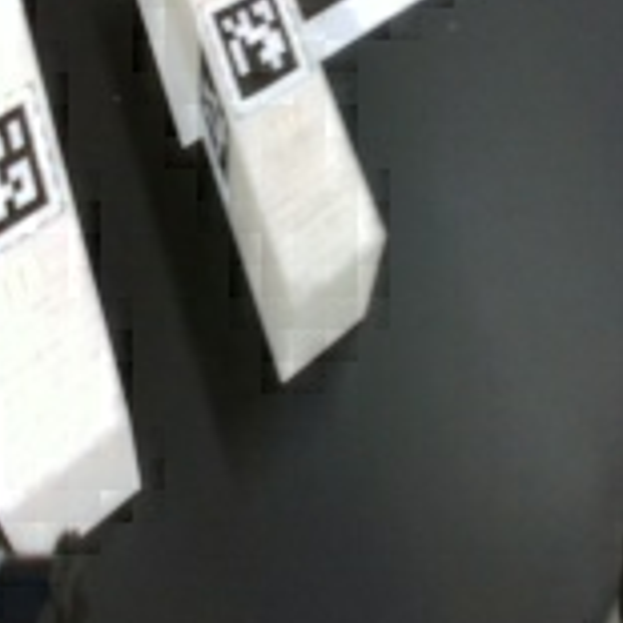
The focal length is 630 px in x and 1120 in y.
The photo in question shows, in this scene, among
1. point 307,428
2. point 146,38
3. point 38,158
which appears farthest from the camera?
point 146,38

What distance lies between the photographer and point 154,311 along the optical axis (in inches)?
7.70

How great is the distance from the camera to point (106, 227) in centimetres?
20.1

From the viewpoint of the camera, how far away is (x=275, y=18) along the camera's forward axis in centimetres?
19.4

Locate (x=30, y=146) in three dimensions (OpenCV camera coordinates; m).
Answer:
(-0.074, -0.025, 0.170)

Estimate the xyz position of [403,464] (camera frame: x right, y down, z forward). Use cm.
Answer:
(2.8, 2.6, 19.3)

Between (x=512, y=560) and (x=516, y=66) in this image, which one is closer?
(x=512, y=560)

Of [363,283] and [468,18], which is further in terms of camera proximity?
[468,18]

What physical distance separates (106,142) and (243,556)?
0.09m

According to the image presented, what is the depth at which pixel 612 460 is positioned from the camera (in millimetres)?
203

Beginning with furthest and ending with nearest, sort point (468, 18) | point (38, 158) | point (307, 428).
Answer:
point (468, 18), point (307, 428), point (38, 158)

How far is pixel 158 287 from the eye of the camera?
7.78 inches

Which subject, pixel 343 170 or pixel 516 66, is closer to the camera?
pixel 343 170

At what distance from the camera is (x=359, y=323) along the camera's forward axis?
0.20 m

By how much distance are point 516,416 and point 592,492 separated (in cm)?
2.6

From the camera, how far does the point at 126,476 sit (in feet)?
0.56

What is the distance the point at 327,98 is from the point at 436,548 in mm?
81

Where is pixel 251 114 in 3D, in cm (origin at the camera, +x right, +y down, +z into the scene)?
(-1.7, -3.2, 18.3)

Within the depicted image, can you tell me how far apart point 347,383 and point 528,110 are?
0.10m

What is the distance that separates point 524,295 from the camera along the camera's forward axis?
21.4 cm

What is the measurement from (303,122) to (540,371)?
0.09 metres

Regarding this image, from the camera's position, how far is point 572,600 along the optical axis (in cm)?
18.9

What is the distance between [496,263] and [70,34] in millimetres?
152
